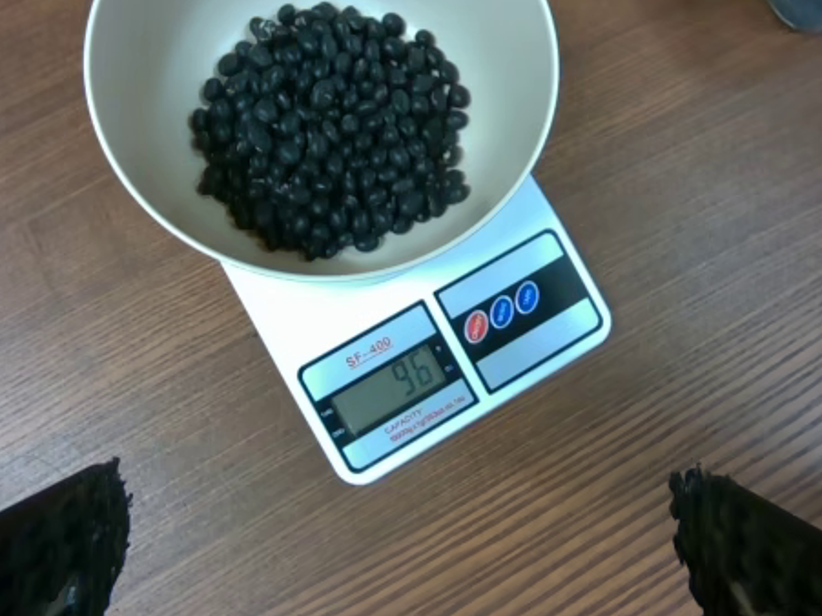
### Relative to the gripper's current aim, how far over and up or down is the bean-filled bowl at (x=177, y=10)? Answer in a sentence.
To center the bean-filled bowl on the tool axis, the gripper moves 9.8 centimeters left and 7.0 centimeters up.

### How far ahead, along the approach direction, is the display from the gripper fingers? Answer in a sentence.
Moving straight along its axis, the tool tip reaches the level of the display after 16.2 centimeters.

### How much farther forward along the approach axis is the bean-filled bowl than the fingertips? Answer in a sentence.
Looking down the gripper's axis, the fingertips are behind the bean-filled bowl by 19.9 centimeters.

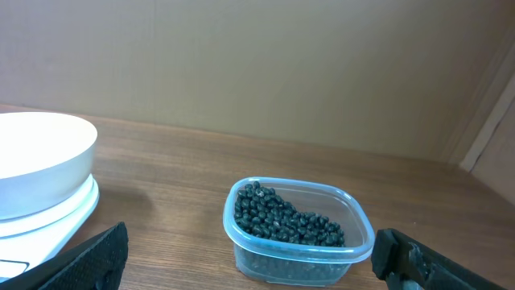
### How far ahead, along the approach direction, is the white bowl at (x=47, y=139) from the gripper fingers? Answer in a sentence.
Moving straight along its axis, the tool tip reaches the level of the white bowl after 25.3 centimeters.

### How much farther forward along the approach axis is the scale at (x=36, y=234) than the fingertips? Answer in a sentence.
Looking down the gripper's axis, the fingertips are behind the scale by 13.6 centimeters.

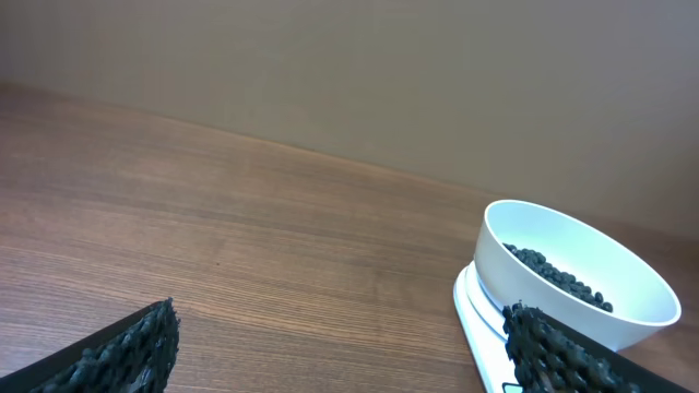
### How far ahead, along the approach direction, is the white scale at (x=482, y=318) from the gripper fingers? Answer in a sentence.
Moving straight along its axis, the tool tip reaches the level of the white scale after 16.9 centimeters.

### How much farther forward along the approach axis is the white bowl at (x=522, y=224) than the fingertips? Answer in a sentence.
Looking down the gripper's axis, the fingertips are behind the white bowl by 27.2 centimeters.

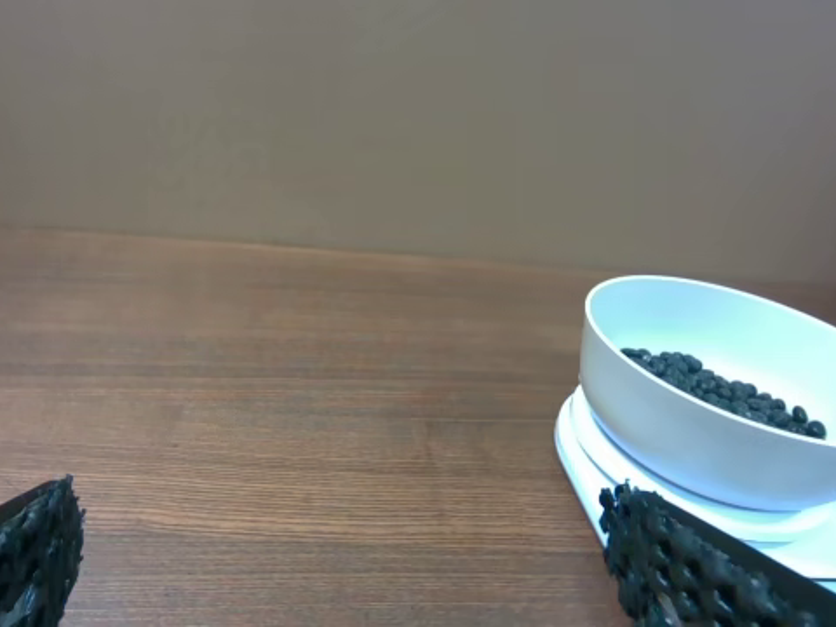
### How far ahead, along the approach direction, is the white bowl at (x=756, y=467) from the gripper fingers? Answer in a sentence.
Moving straight along its axis, the tool tip reaches the level of the white bowl after 12.6 centimeters.

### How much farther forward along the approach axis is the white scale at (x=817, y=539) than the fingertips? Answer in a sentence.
Looking down the gripper's axis, the fingertips are behind the white scale by 14.2 centimeters.

